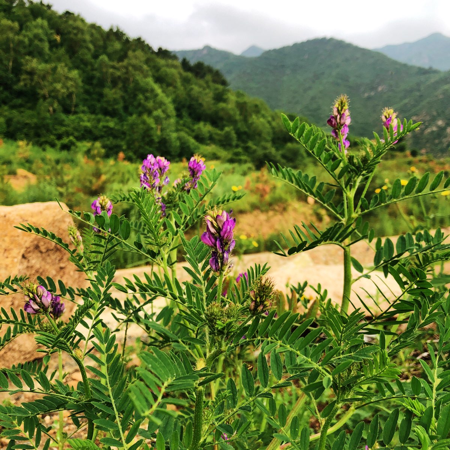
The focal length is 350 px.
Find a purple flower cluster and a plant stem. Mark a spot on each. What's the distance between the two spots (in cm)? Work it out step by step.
Purple flower cluster: at (219, 240), depth ≈ 21.7 cm
Plant stem: at (347, 251), depth ≈ 30.8 cm
Difference across the image ≈ 11.1 cm
Depth difference = 30.8 − 21.7 = 9.1 cm
Straight-line distance = √(difference across the image² + depth difference²) = √(11.1² + 9.1²) = 14.4 cm
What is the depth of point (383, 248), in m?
0.314
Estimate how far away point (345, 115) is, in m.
0.352
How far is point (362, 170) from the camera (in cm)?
31.4
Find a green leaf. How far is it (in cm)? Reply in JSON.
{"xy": [390, 426], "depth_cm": 20.7}
